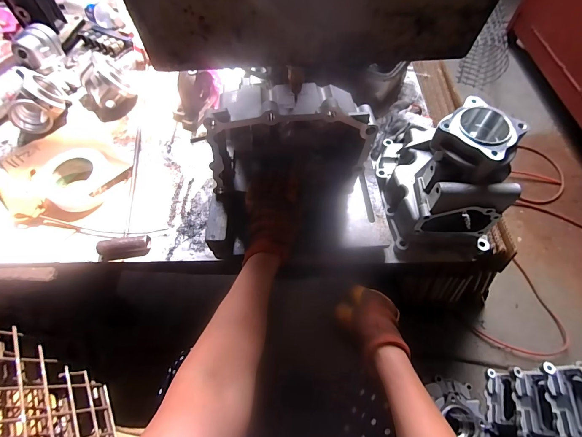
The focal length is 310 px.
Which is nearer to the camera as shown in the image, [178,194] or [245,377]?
[245,377]

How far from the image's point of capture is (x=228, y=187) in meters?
0.506

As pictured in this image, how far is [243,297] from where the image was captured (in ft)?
1.267

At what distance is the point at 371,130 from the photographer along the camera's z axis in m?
0.427

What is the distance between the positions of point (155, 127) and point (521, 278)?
47.25 inches

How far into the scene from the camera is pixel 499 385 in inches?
33.63

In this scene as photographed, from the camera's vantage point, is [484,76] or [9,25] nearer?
[9,25]

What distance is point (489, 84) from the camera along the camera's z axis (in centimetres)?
154.9

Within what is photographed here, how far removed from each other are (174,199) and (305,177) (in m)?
0.261

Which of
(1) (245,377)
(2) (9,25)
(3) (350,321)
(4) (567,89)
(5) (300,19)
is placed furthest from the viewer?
(4) (567,89)

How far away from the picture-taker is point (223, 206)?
504mm

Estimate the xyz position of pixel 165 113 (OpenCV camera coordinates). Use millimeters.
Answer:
(-291, -243, 713)

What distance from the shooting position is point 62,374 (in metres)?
0.637

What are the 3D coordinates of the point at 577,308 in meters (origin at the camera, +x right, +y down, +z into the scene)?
(0.948, 0.298, 1.024)

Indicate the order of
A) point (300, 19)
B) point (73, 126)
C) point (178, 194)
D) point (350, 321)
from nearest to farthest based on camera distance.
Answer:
point (300, 19)
point (350, 321)
point (178, 194)
point (73, 126)

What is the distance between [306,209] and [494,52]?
173.5 cm

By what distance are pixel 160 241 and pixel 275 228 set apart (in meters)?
0.225

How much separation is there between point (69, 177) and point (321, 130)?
505 millimetres

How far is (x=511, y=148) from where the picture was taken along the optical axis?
0.413m

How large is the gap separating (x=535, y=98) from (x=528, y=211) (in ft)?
2.075

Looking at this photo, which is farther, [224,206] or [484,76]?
[484,76]

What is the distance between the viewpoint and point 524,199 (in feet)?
4.062

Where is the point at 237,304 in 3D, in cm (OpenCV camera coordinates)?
(-6.5, 10.4, 37.5)
